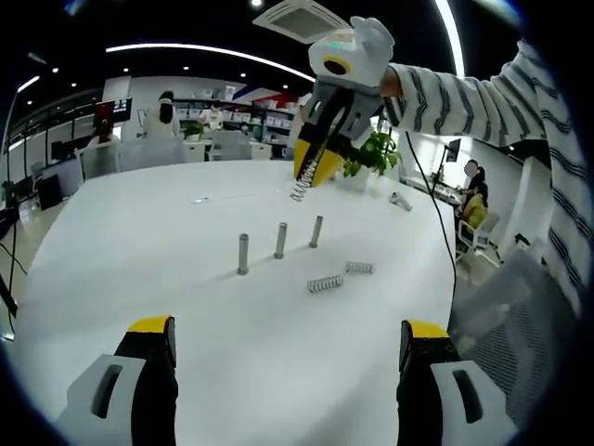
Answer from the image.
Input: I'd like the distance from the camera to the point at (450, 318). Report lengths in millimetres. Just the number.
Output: 231
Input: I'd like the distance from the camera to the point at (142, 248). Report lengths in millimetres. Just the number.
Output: 259
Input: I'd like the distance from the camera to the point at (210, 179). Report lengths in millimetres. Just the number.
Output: 663
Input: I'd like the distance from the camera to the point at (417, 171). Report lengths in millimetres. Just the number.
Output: 4272
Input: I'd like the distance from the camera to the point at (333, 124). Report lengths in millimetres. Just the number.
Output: 212
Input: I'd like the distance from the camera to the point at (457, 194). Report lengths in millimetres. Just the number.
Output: 2278
